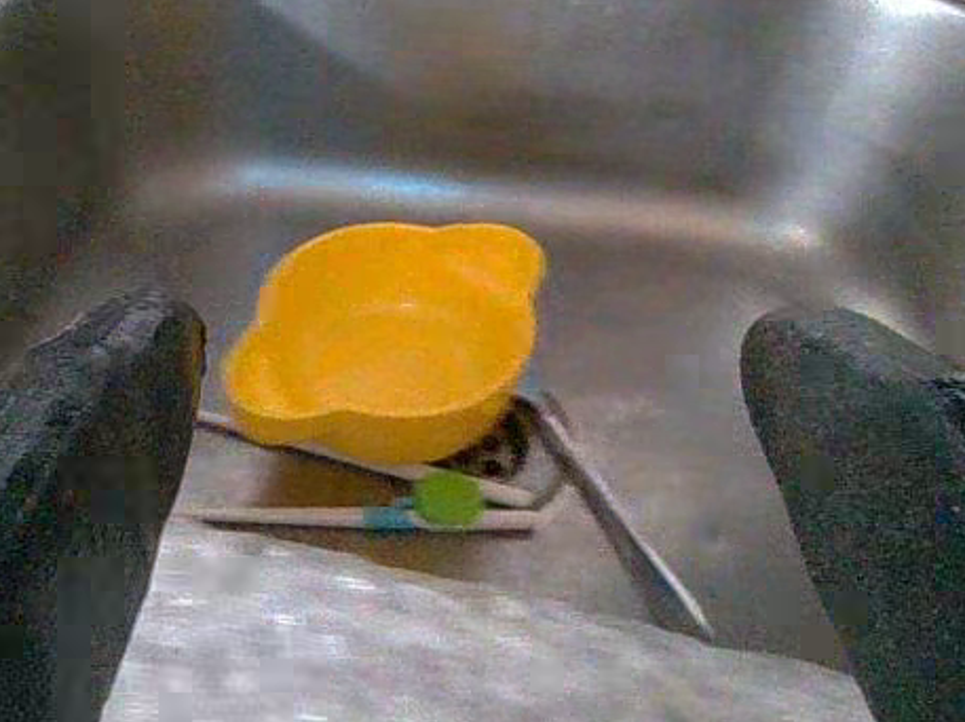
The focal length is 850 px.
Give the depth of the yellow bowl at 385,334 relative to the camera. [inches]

About 13.6in from the camera.

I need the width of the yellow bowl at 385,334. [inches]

Probably around 4.1in.

